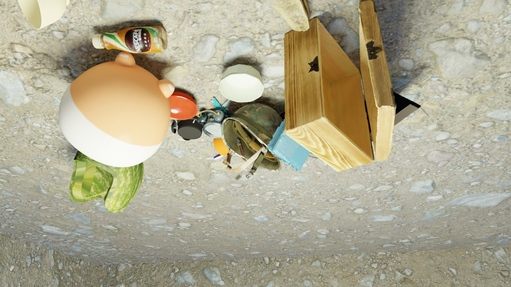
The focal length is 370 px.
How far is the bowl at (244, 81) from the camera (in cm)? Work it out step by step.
Opposite edges: (219, 86), (263, 86)
Real span ≈ 11.7 cm
Span in the image = 263 − 219 = 44 px
Depth = focal length × real span ÷ span in the image = 370 × 11.7 ÷ 44 = 98.4 cm
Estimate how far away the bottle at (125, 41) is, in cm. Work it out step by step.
Opposite edges: (92, 41), (167, 38)
Real span ≈ 17.4 cm
Span in the image = √((167 − 92)² + (41 − 38)²) = 75 px
Depth = focal length × real span ÷ span in the image = 370 × 17.4 ÷ 75 = 85.8 cm
